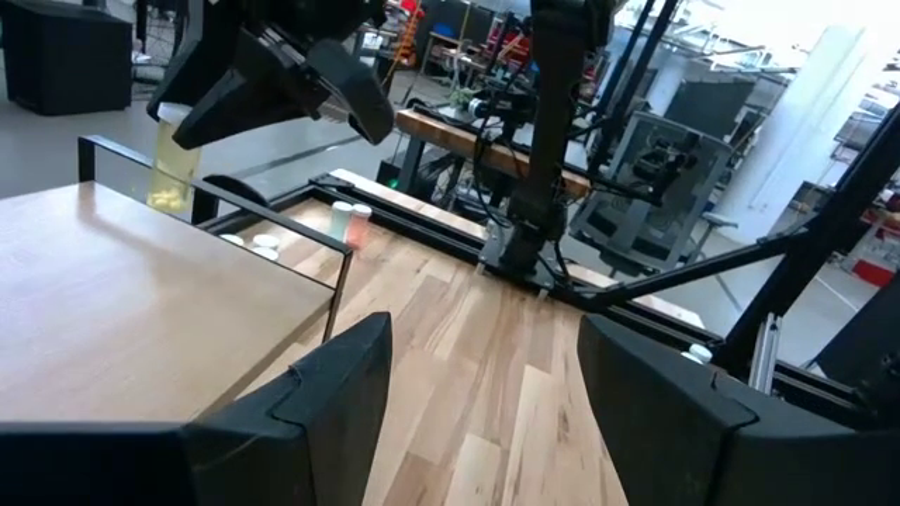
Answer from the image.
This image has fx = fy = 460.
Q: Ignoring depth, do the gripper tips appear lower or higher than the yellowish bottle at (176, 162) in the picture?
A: Lower
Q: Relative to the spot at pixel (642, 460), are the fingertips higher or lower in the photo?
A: Higher
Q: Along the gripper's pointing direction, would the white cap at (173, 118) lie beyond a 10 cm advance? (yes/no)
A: Yes
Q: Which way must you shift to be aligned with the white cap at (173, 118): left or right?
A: Left
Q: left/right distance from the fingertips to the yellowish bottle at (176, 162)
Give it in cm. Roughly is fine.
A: Left 18 cm
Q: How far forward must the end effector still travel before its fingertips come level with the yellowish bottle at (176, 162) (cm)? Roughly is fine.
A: 18 cm
